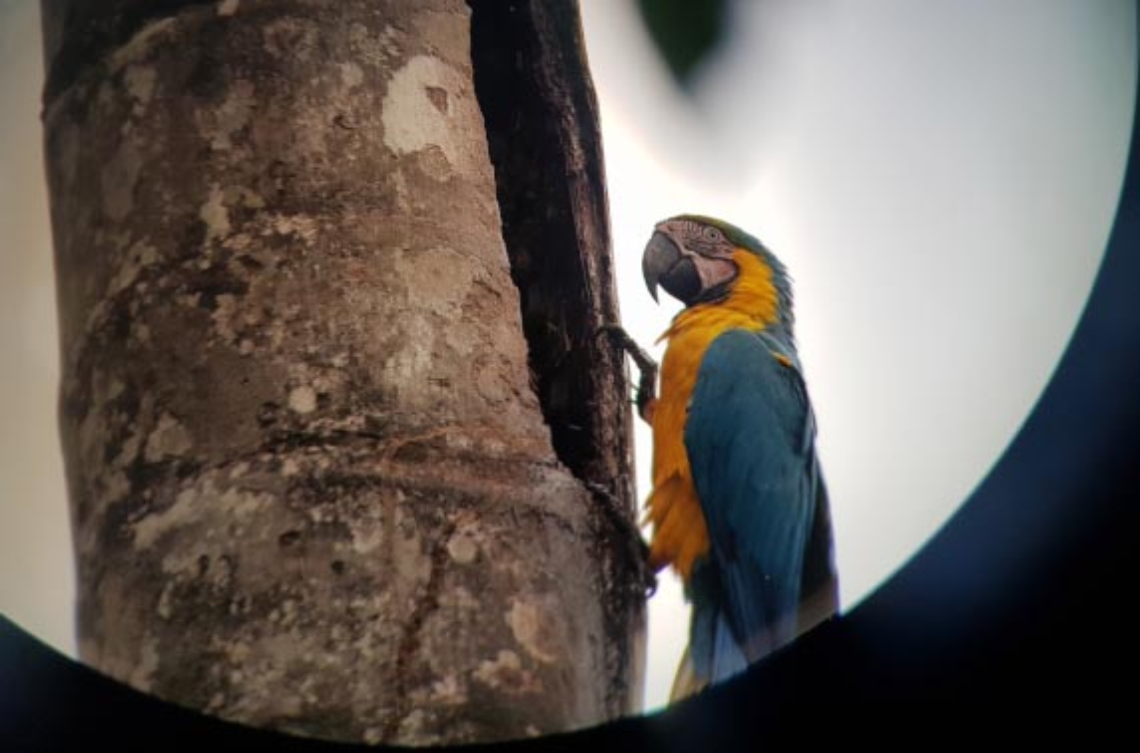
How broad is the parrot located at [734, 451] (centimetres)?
14.1 centimetres

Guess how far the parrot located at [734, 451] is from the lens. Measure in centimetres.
177.3 centimetres

